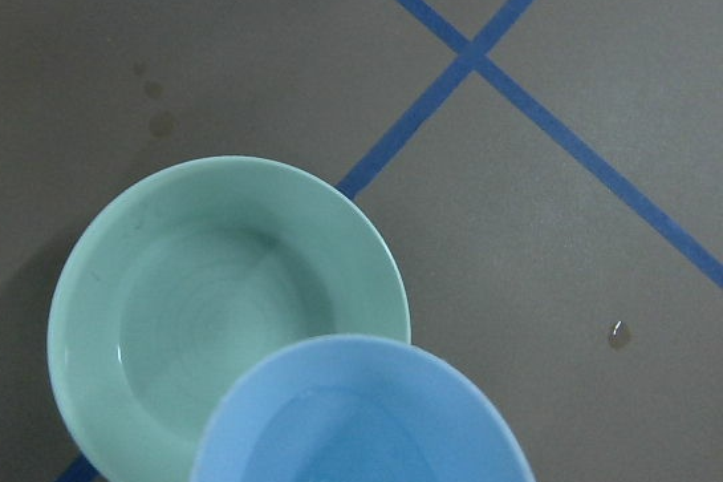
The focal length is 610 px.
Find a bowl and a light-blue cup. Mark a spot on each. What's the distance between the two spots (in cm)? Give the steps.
Bowl: at (226, 260), depth ≈ 24.9 cm
Light-blue cup: at (380, 404), depth ≈ 16.6 cm
Difference across the image ≈ 6.1 cm
Depth difference = 24.9 − 16.6 = 8.3 cm
Distance = √(difference across the image² + depth difference²) = √(6.1² + 8.3²) = 10.3 cm
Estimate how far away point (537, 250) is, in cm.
27.7
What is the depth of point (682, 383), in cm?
27.3
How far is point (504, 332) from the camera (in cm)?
26.6
